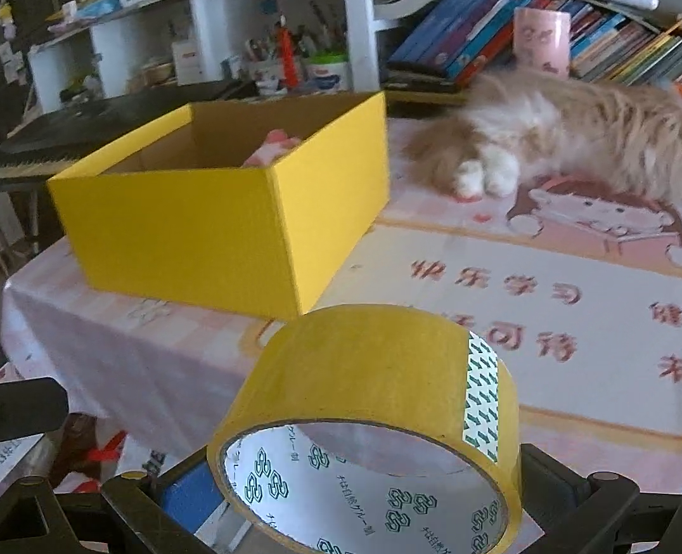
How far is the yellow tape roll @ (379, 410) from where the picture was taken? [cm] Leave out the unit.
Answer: 9.2
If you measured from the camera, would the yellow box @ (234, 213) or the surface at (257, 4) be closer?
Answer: yellow box @ (234, 213)
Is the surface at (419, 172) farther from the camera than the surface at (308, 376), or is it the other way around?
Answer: surface at (419, 172)
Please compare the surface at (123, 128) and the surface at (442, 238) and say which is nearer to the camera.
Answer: surface at (442, 238)
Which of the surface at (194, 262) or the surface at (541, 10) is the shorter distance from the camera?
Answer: surface at (194, 262)
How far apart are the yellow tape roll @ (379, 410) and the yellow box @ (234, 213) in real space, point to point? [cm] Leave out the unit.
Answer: 22.5
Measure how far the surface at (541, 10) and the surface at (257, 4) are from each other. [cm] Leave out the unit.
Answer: 73.6
